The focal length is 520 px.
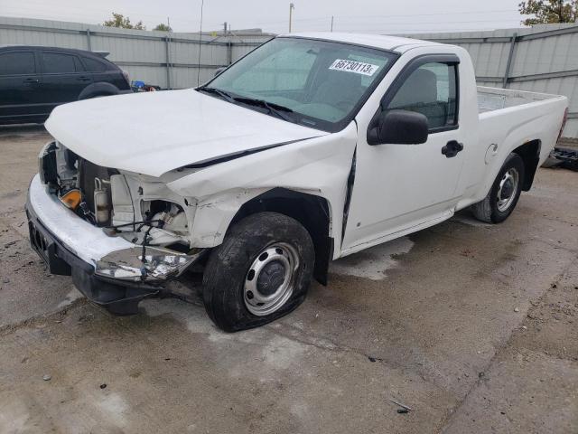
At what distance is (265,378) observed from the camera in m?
2.96

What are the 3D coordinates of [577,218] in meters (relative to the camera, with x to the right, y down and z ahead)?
(3.51, 0.02, 6.26)

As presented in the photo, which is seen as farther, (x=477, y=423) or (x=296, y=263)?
(x=296, y=263)

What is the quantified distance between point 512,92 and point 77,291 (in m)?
5.66

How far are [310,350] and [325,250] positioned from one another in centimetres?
72

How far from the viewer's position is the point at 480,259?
491cm

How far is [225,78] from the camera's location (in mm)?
4469

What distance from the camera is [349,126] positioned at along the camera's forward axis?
11.2ft

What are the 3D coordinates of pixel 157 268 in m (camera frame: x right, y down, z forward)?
(-0.71, 0.28, 2.79)

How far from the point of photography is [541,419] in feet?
9.09

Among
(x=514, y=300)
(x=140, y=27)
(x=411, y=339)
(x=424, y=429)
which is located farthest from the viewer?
(x=140, y=27)

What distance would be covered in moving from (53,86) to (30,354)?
7729 mm

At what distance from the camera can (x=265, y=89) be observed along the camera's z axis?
4062mm

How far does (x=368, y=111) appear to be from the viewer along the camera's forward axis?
350cm

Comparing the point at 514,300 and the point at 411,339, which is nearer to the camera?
the point at 411,339

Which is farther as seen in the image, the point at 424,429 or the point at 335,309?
the point at 335,309

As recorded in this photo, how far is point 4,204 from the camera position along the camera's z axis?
216 inches

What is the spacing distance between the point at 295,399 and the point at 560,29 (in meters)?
10.6

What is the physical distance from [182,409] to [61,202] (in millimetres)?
1640

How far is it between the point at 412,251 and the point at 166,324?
2.55 metres

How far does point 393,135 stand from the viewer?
11.1ft

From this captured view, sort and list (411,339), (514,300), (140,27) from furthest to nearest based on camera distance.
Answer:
(140,27) > (514,300) > (411,339)

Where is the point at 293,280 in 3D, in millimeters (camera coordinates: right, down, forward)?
(34, 437, 3537)
